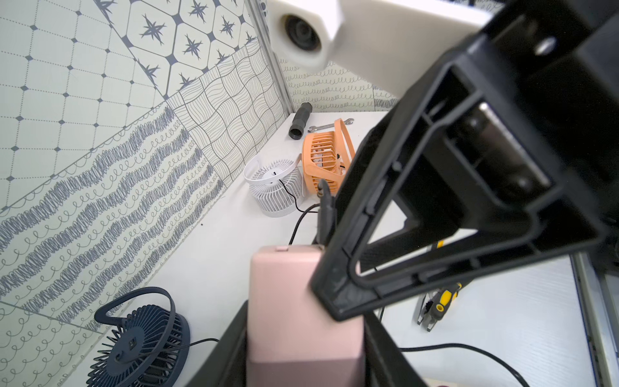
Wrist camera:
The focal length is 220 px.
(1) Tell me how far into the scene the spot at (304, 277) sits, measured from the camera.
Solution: 7.5 centimetres
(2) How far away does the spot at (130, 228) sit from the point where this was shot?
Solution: 47.9 centimetres
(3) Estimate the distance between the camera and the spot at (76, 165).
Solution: 39.6 centimetres
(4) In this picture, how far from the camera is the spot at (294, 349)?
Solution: 7.3 centimetres
